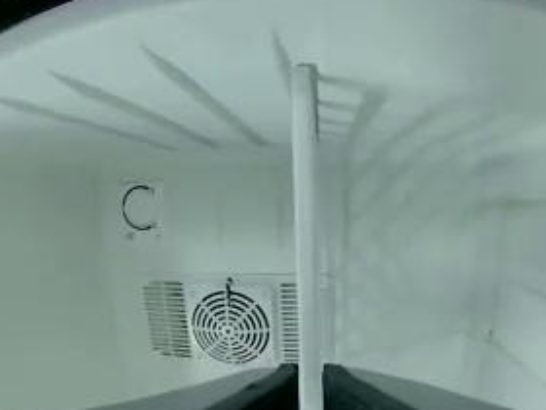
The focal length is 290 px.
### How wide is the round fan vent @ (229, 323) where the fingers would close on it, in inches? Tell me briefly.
Approximately 3.2 inches.

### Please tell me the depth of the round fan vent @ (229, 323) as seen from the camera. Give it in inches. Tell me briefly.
Around 10.9 inches.

